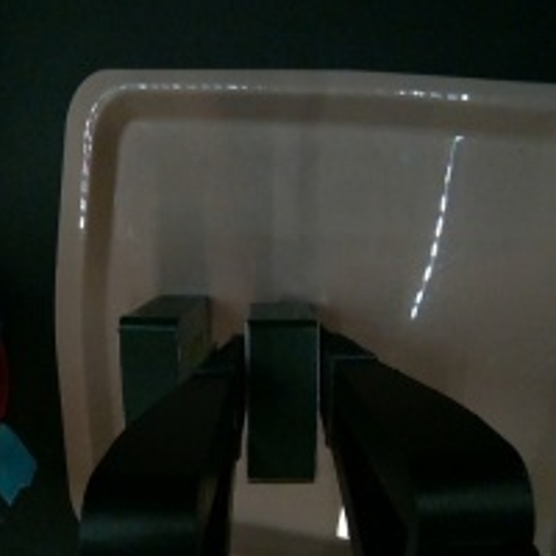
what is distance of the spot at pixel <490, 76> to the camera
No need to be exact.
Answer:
From the lens, the spot at pixel <490, 76> is about 16 cm away.
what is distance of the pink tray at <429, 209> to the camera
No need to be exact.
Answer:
From the lens, the pink tray at <429, 209> is about 16 cm away.
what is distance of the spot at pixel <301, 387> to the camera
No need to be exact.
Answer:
From the lens, the spot at pixel <301, 387> is about 12 cm away.
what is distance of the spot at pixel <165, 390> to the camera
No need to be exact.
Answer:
From the lens, the spot at pixel <165, 390> is about 14 cm away.
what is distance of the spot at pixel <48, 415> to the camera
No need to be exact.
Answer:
From the lens, the spot at pixel <48, 415> is about 19 cm away.
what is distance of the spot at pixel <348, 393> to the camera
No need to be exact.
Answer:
From the lens, the spot at pixel <348, 393> is about 10 cm away.
